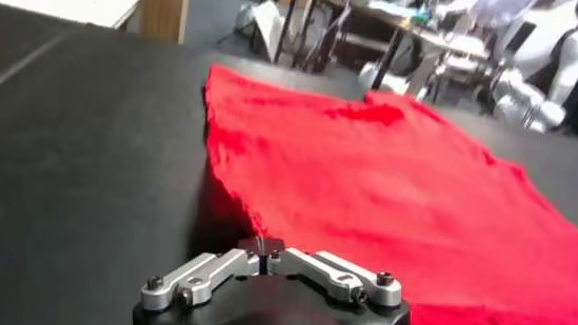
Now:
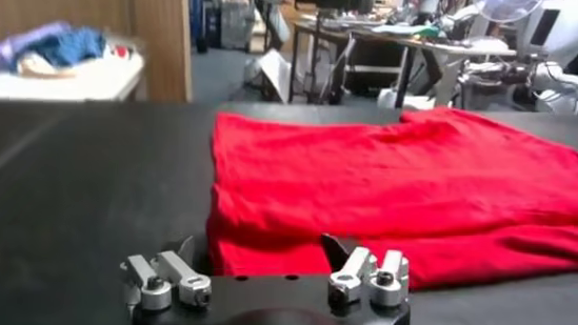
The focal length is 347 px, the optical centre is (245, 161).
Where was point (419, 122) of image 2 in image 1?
[378, 104]
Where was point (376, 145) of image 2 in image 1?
[338, 118]
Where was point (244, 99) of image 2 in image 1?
[233, 48]
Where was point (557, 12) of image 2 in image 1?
[534, 26]
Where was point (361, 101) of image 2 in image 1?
[344, 72]
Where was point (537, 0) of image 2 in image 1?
[522, 8]
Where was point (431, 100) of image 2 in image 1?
[406, 84]
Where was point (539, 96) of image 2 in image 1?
[497, 101]
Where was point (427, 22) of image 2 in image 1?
[423, 7]
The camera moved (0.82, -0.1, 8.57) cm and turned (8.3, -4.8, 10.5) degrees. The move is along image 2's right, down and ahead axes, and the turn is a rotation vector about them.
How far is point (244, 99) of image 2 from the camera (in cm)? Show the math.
Match in image 1: (233, 48)
Lens distortion: small
Without the rotation = (233, 48) rotated by (-8.3, 4.8, -10.5) degrees = (247, 103)
Disparity in y = 103 - 99 = 4 px, too small to triangulate
Depth by eye ≈ 347.7 cm
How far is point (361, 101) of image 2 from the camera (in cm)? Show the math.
Match in image 1: (344, 72)
Lens distortion: small
Without the rotation = (344, 72) rotated by (-8.3, 4.8, -10.5) degrees = (359, 103)
Disparity in x = 359 - 361 = -2 px, too small to triangulate
Depth by eye ≈ 356.4 cm
